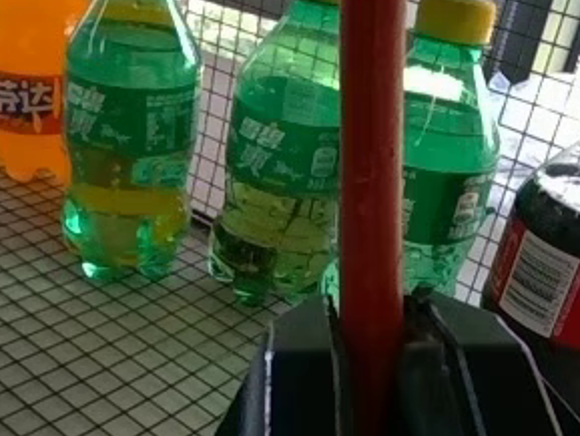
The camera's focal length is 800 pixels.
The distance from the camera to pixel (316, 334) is 8 cm.
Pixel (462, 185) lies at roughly 30 cm from the camera.
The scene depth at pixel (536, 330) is 27 cm.
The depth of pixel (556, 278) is 26 cm.
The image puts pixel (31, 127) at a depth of 44 cm.
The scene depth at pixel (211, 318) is 37 cm.
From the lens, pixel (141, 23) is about 34 cm away.
